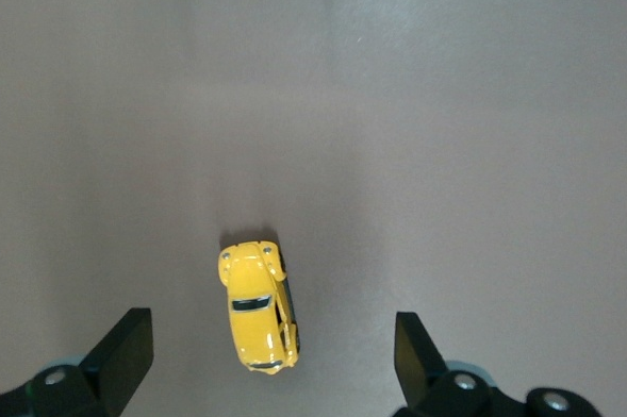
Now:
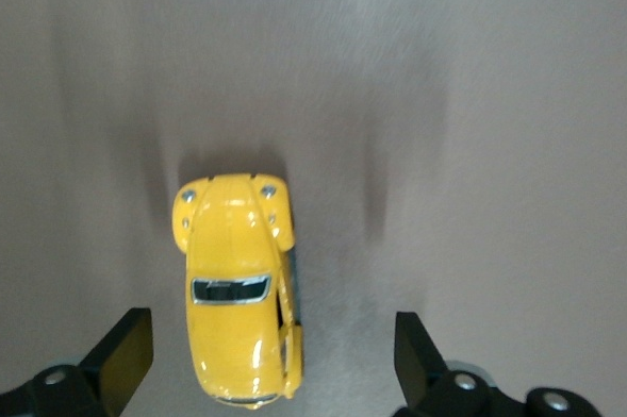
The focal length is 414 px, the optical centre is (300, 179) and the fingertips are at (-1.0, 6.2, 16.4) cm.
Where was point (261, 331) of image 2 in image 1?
[269, 325]
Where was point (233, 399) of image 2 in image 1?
[257, 361]
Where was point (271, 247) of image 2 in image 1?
[271, 279]
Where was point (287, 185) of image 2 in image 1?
[278, 245]
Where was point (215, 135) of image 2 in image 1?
[237, 222]
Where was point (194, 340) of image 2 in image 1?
[234, 333]
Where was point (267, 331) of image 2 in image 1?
[272, 325]
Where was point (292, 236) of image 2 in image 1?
[282, 273]
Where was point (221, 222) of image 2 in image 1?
[244, 268]
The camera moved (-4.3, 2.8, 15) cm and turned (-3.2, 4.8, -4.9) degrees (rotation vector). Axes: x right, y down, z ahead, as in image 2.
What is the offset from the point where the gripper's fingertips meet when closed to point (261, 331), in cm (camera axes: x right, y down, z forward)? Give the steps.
In image 1: (269, 325)
Lens distortion: small
Without the rotation = (269, 325) rotated by (3.2, -4.8, 4.9) degrees = (223, 296)
Parallax in x = 223 - 261 = -38 px
Pixels from centre = 223 - 300 = -77 px
Depth = (focal length * move right - pixels from centre * move ahead) / parallax = (414 * (-4.3) - (-77) * 15) / (-38) = (-1780.2 - (-1155)) / (-38) = -625.2 / (-38) = 16.5 cm
Right of the camera = (x - centre x) * depth / focal length = (261 - 300) * 16.5 / 414 = -1.6 cm
Down from the camera = (y - centre y) * depth / focal length = (331 - 179) * 16.5 / 414 = 6.1 cm
Offset = (right, down, depth) - fingertips = (-1.6, 6.1, 16.5) - (-1.0, 6.2, 16.4) = (-0.6, -0.1, 0.1) cm
Between the fingers? yes
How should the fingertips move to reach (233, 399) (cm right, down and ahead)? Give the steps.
In image 1: (257, 361)
Lens distortion: small
Without the rotation = (257, 361) rotated by (3.2, -4.8, 4.9) degrees = (209, 331)
Parallax in y = 331 - 399 = -68 px
Pixels from centre = 331 - 179 = 152 px
Depth = (focal length * move down - pixels from centre * move ahead) / parallax = (414 * 2.8 - 152 * 15) / (-68) = (1159.2 - 2280) / (-68) = -1120.8 / (-68) = 16.5 cm
Right of the camera = (x - centre x) * depth / focal length = (233 - 300) * 16.5 / 414 = -2.7 cm
Down from the camera = (y - centre y) * depth / focal length = (399 - 179) * 16.5 / 414 = 8.8 cm
Offset = (right, down, depth) - fingertips = (-2.7, 8.8, 16.5) - (-1.0, 6.2, 16.4) = (-1.7, 2.6, 0.1) cm
Between the fingers? no
